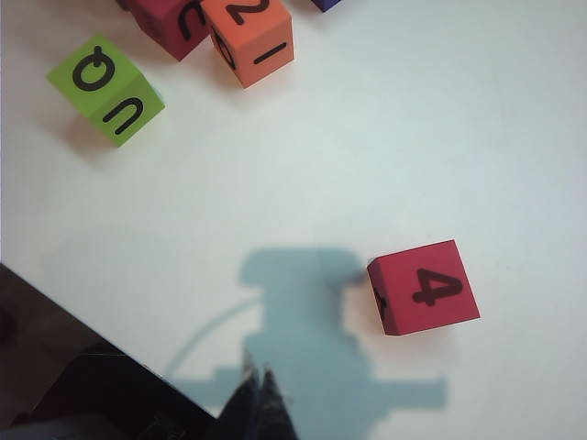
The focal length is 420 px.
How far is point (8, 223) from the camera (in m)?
0.329
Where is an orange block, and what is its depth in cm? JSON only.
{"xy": [251, 34], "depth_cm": 30.5}
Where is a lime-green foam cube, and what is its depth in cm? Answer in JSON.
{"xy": [101, 82], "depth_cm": 30.0}
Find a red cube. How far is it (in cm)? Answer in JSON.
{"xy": [423, 292], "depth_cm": 25.8}
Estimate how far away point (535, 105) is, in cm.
34.1
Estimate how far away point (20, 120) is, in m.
0.351
